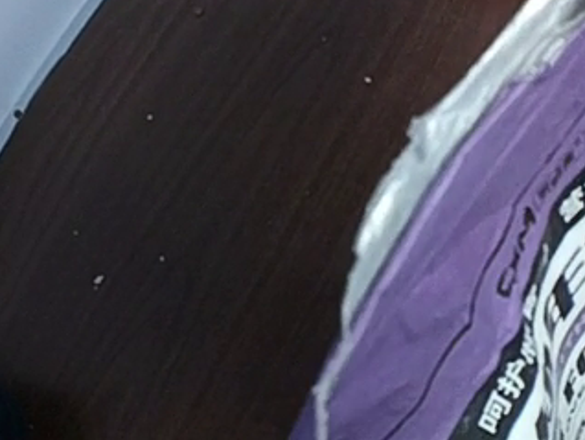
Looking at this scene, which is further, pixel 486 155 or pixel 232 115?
pixel 232 115

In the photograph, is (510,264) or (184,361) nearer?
(510,264)

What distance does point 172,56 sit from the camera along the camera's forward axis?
51.0 centimetres

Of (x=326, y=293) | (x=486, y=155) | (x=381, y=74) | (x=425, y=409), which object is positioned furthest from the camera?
(x=381, y=74)

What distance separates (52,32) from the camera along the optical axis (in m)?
0.564

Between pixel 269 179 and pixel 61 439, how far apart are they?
247mm

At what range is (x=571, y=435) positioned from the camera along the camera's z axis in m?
0.221

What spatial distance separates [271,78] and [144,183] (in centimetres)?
12.8

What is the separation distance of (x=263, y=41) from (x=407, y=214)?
43.2 centimetres

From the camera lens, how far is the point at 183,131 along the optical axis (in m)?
0.478

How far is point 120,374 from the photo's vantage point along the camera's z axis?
16.66 inches

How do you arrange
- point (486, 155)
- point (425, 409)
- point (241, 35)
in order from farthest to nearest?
1. point (241, 35)
2. point (425, 409)
3. point (486, 155)

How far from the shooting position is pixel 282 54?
477mm

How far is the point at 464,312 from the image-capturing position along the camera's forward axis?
108 mm

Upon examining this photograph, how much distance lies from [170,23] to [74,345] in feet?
0.945

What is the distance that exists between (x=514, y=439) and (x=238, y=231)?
32.2 cm

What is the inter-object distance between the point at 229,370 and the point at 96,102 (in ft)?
0.871

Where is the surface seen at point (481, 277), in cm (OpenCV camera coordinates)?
(3.4, 1.1, 10.9)

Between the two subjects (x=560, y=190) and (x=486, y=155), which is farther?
(x=560, y=190)

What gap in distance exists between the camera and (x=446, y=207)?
8.6cm

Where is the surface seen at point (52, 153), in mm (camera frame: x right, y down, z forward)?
(-209, -56, 511)

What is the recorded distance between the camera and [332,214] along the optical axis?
421 mm

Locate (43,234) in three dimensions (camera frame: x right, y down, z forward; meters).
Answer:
(-0.205, 0.014, 0.483)
